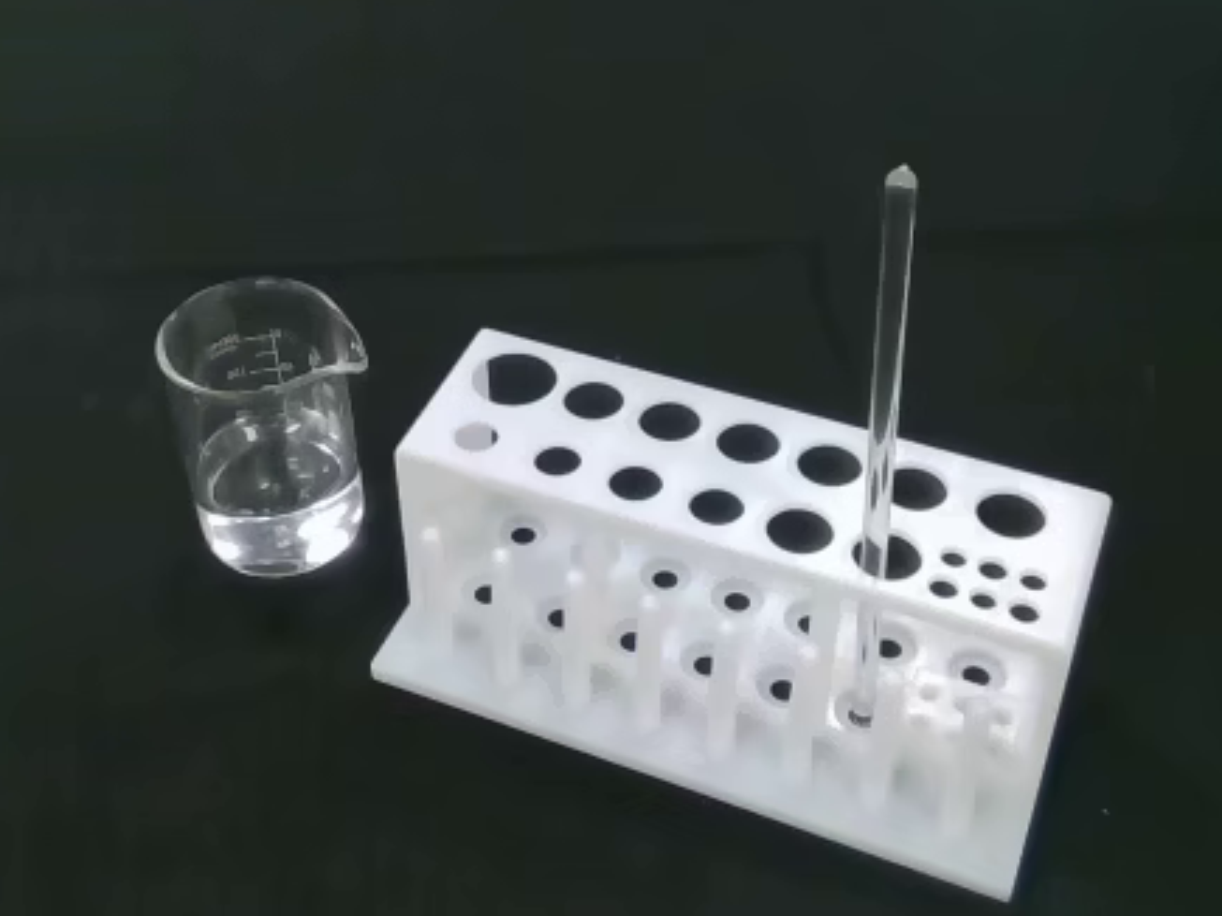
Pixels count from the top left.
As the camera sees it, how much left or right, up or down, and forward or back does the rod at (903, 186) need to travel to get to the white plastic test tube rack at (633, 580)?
left 5.8 cm, down 12.0 cm, forward 14.6 cm
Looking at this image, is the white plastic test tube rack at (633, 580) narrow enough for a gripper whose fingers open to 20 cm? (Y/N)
Y
